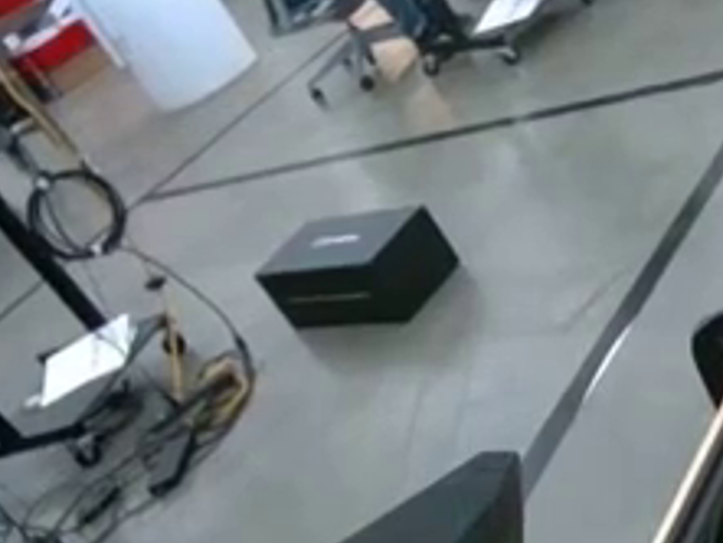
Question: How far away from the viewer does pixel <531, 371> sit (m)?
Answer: Around 2.40 metres

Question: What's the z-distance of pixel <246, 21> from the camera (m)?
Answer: Around 6.22 metres

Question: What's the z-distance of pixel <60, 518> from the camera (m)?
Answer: Around 3.07 metres

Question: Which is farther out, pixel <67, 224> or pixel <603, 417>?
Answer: Pixel <67, 224>

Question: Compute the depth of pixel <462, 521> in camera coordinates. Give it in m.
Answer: Around 0.09 metres

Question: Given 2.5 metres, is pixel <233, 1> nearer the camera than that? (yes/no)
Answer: No

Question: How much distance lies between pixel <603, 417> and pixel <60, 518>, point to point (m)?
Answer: Around 1.62 metres

